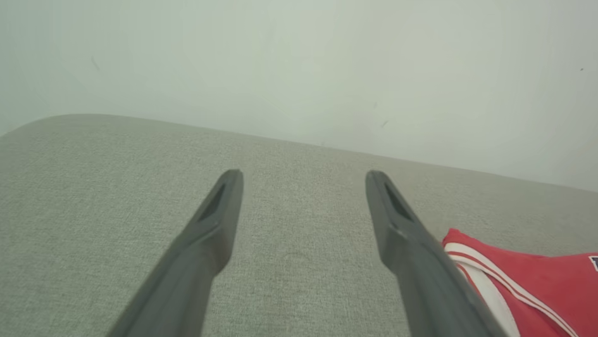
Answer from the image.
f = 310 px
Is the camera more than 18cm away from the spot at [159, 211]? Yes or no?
yes
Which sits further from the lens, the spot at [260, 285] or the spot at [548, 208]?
spot at [548, 208]
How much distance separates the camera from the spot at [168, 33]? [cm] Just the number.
56
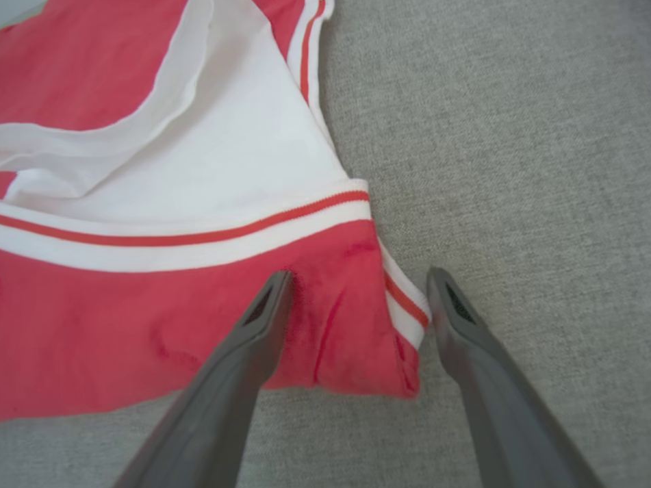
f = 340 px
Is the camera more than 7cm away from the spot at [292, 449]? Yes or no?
yes
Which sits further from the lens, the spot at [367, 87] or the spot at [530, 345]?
spot at [367, 87]
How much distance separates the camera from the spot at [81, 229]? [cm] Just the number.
14
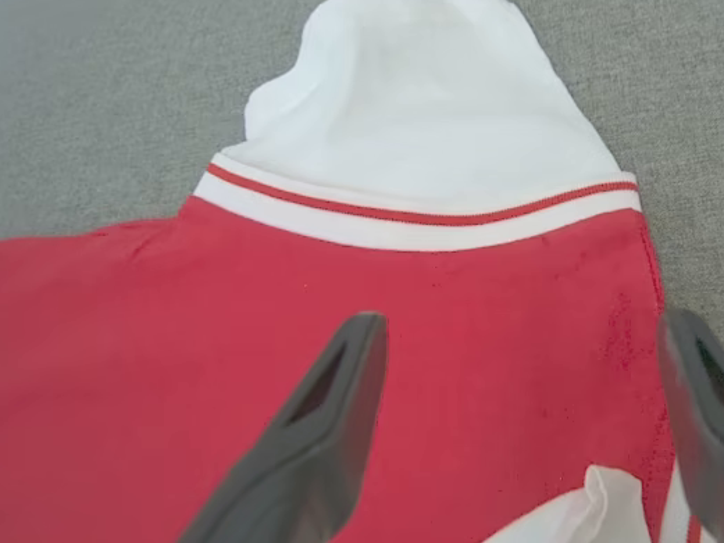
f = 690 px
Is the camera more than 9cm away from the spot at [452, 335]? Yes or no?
yes
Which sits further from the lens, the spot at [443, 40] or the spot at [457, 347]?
spot at [443, 40]
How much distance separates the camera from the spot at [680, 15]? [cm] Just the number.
23
